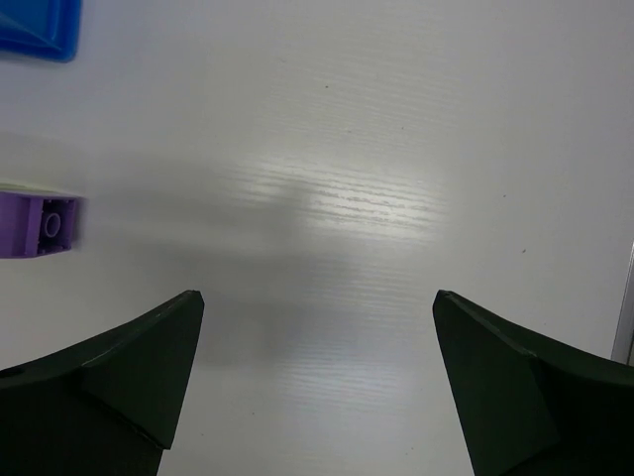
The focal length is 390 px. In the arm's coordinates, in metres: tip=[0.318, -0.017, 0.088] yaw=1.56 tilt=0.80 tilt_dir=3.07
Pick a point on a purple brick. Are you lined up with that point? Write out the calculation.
Purple brick: at (39, 225)
Going straight down, the gripper lands at: (307, 267)
Gap right in the image: about -0.136 m
Gap up in the image: about 0.029 m
Image right, in the arm's axes = (cos(yaw), sin(yaw)) = (cos(1.56), sin(1.56)) = (0.011, 1.000)
Image up, in the arm's axes = (-sin(yaw), cos(yaw)) = (-1.000, 0.011)
Move = gap right * image right + gap up * image up = -0.136 * (0.011, 1.000) + 0.029 * (-1.000, 0.011) = (-0.030, -0.136) m
Target = tip + move = (0.318, -0.017) + (-0.030, -0.136) = (0.288, -0.153) m
Length of the move = sqrt((-0.030)^2 + (-0.136)^2) = 0.139 m
Lined up (within 0.02 m)? 0.139 >= 0.02, so no
